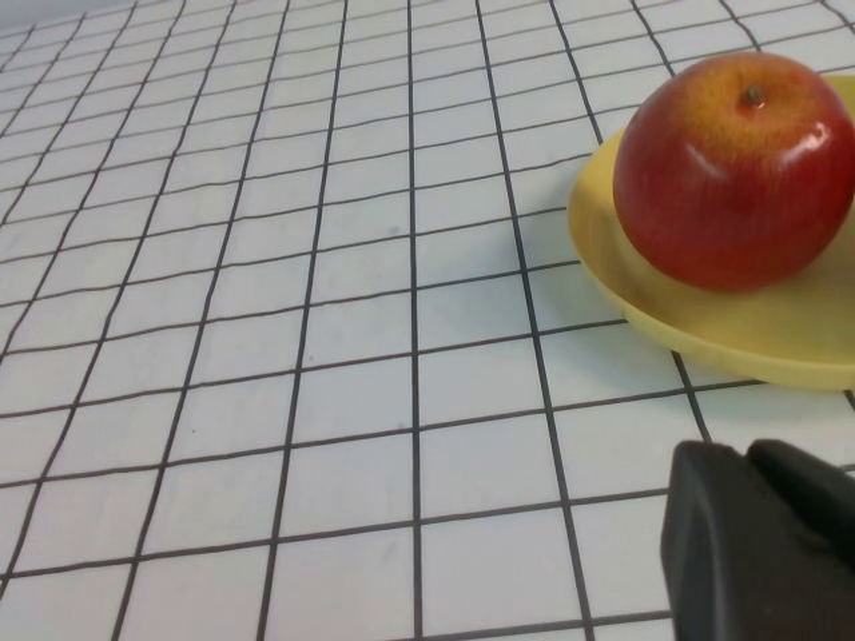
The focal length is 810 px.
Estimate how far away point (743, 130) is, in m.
0.260
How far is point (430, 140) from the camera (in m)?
0.442
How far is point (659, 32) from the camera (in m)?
0.482
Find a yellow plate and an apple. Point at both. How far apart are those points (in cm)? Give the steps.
Yellow plate: pixel (788, 333), depth ≈ 29.0 cm
Apple: pixel (735, 166), depth ≈ 26.0 cm
Gap across the image ≈ 6.1 cm
Depth gap = 29.0 − 26.0 = 3.0 cm
Distance = √(gap across the image² + depth gap²) = √(6.1² + 3.0²) = 6.8 cm
